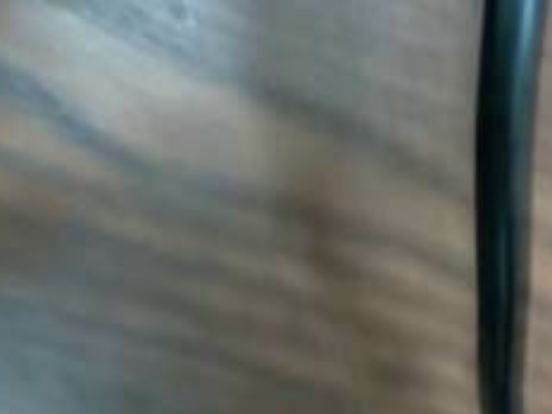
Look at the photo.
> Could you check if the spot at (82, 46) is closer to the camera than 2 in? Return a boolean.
False
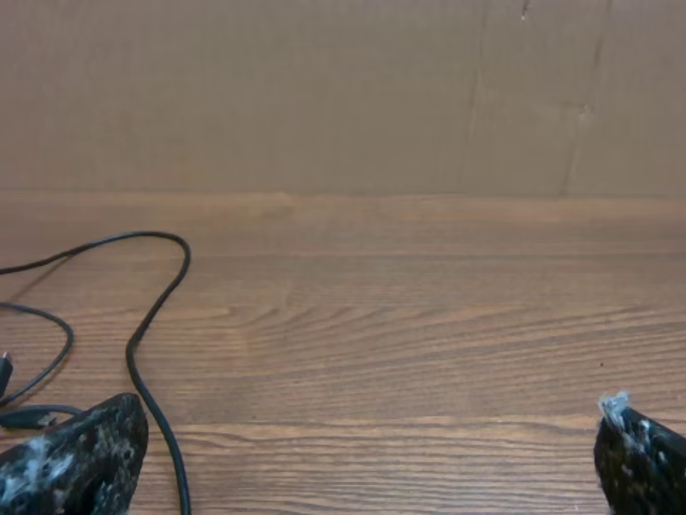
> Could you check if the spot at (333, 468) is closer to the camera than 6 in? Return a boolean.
False
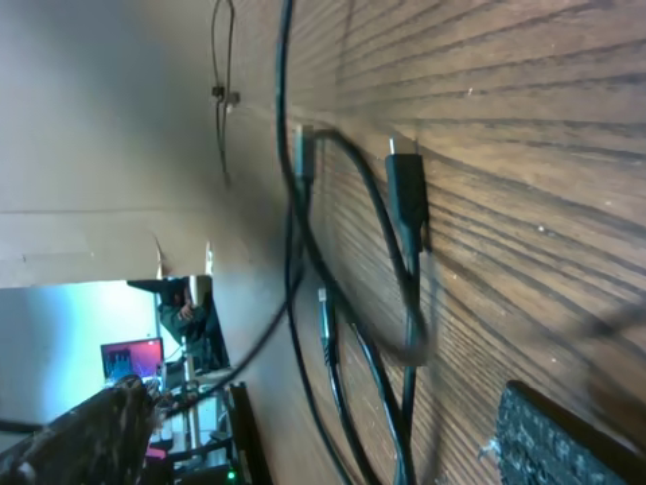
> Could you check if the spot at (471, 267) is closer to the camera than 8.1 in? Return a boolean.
True
